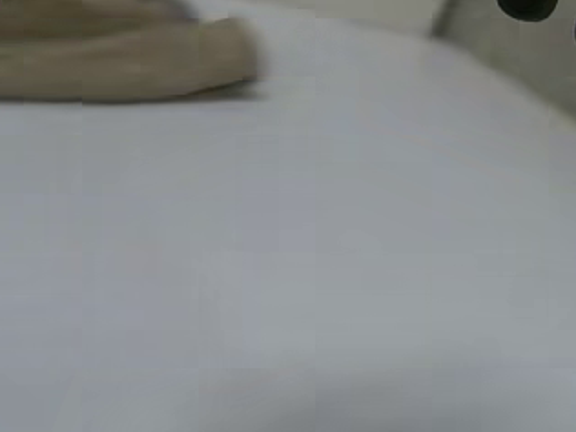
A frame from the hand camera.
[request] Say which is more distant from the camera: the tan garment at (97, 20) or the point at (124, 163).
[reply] The tan garment at (97, 20) is the farther one.
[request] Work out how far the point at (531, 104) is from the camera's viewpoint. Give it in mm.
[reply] That's 791 millimetres.
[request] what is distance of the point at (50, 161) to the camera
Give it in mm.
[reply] I'd say 405 millimetres.
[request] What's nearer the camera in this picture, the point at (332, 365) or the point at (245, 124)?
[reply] Pretty sure it's the point at (332, 365).
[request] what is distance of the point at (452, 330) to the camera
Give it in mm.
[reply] 363 millimetres or so.
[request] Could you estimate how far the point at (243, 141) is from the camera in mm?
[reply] I'd estimate 495 millimetres.
